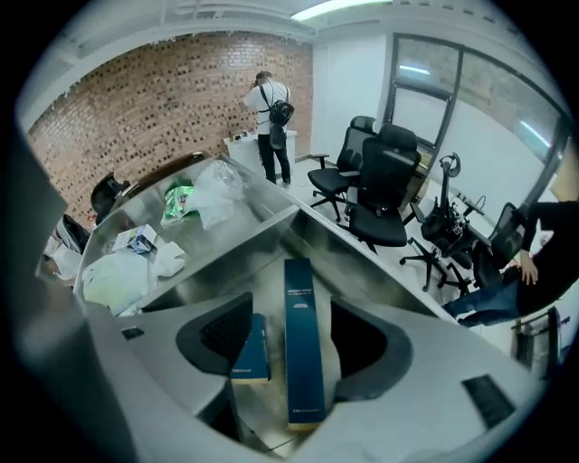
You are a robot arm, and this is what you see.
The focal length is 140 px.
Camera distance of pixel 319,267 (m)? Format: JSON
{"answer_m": 0.191}

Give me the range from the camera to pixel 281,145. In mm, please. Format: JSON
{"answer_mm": 1403}

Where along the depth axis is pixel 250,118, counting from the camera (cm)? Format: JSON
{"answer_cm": 172.4}

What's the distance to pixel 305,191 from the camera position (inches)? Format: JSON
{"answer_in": 80.8}

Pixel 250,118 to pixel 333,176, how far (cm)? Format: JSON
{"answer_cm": 160.8}

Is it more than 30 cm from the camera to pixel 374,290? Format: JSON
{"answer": false}

